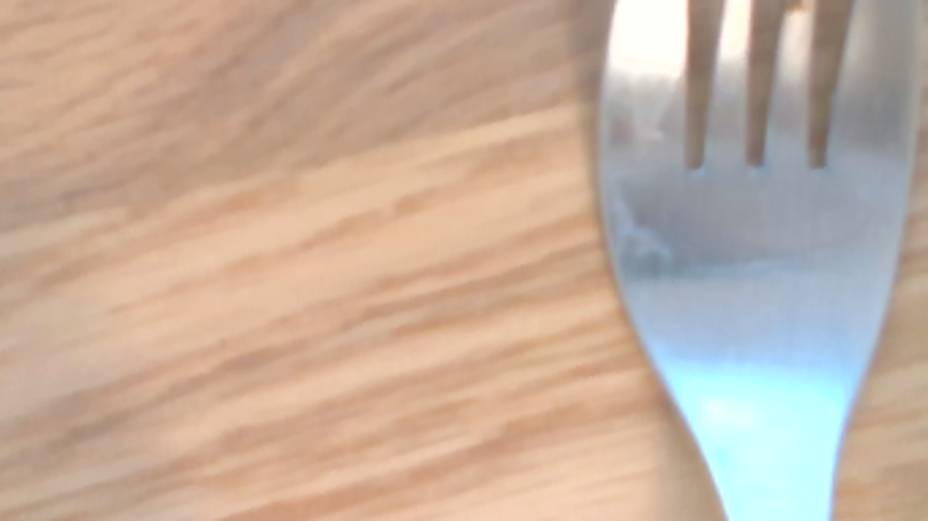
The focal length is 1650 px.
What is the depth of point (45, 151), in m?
0.152
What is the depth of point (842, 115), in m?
0.152
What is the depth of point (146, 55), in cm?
15.2
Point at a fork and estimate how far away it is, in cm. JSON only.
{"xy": [754, 263], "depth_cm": 15.1}
